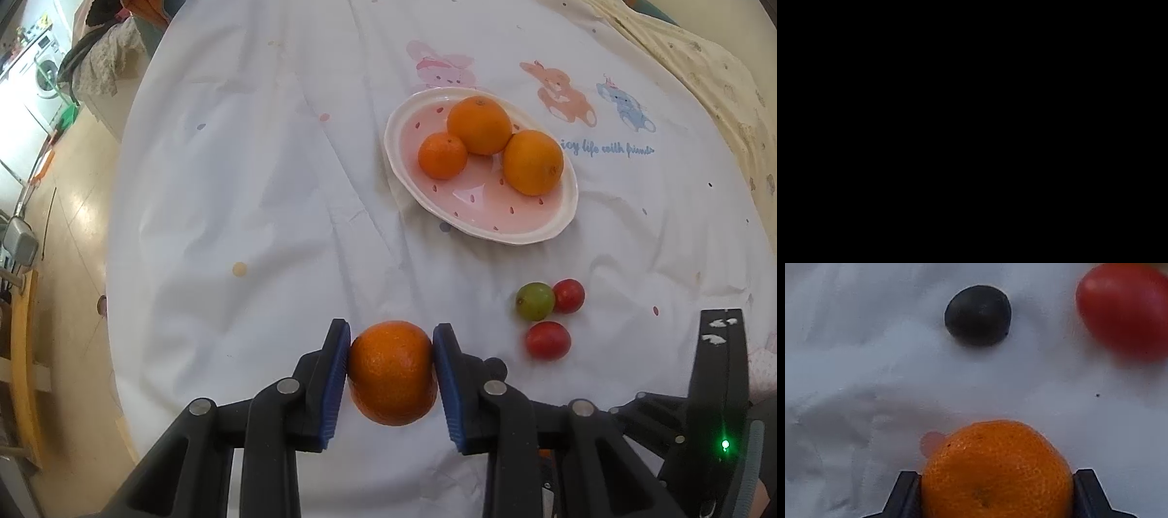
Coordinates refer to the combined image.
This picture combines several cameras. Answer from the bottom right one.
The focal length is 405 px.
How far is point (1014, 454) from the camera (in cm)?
10.8
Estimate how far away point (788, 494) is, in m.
0.144
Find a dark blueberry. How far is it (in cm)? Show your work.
Pixel: (978, 314)
Edges: (944, 317), (1011, 317)
Size in pixels = 1011 - 944 = 67 px
Actual size ≈ 2.5 cm
Depth = focal length × actual size / size in pixels = 405 × 2.5 / 67 = 15.1 cm
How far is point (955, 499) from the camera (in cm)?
10.6
